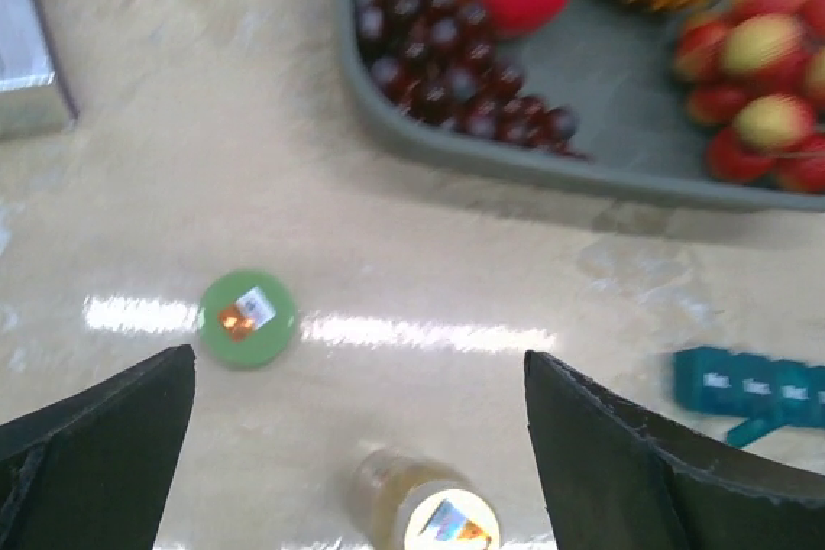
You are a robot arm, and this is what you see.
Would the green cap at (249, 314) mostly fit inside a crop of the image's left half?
Yes

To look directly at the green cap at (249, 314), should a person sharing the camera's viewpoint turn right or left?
Left

